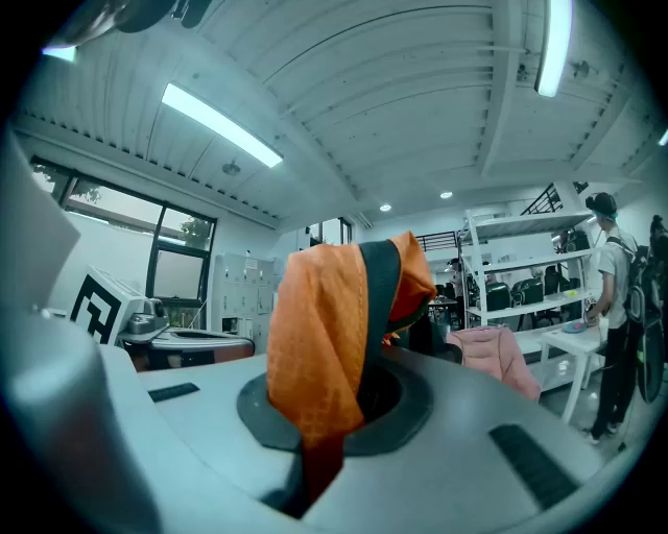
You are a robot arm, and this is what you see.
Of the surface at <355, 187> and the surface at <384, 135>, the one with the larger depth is the surface at <355, 187>.
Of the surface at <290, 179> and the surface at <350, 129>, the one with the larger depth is the surface at <290, 179>.
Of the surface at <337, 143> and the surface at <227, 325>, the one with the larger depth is the surface at <227, 325>.
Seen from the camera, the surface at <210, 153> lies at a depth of 1.40m.
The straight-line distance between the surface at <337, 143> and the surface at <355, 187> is 0.87m.
